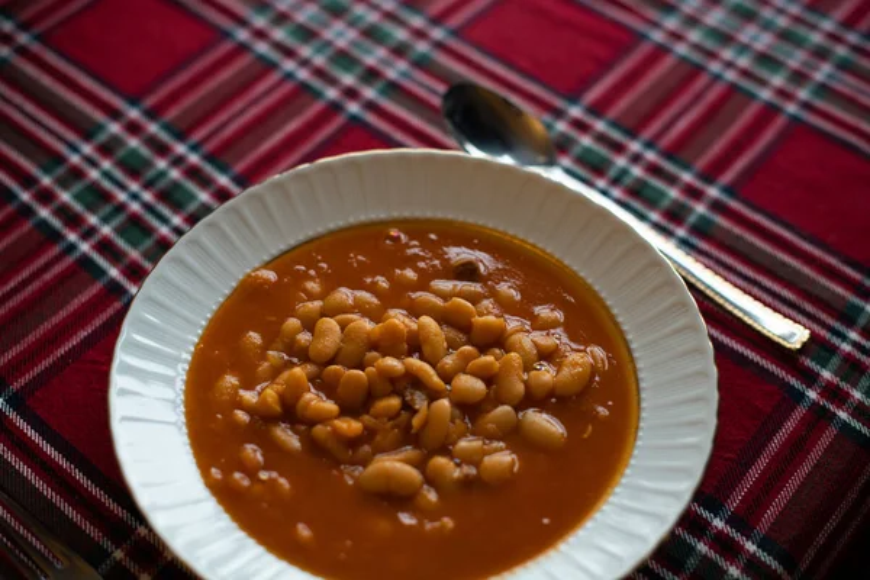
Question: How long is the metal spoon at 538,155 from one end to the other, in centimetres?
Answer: approximately 17.9 centimetres

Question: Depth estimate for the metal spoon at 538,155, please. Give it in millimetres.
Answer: approximately 568 millimetres

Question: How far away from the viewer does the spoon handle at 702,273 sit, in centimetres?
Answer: approximately 52.9 centimetres

